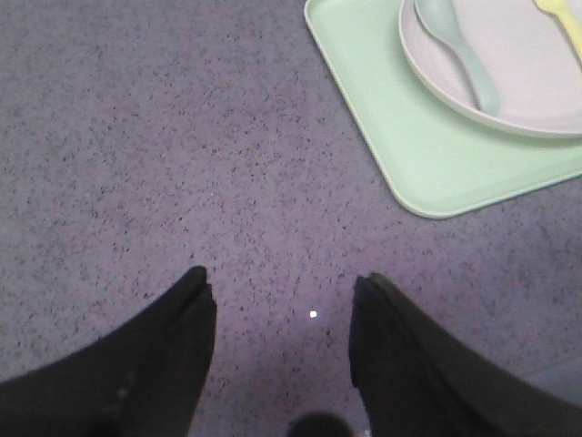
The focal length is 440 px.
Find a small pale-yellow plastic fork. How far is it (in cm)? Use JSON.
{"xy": [568, 26], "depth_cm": 41.7}
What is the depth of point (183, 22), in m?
0.443
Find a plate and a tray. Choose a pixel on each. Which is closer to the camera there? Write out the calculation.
Plate: pixel (522, 45), depth ≈ 40.9 cm
Tray: pixel (447, 166), depth ≈ 35.3 cm
Compare the depths: 35.3 < 40.9
Closer to the camera: tray
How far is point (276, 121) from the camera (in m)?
0.381
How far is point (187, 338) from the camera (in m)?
0.095
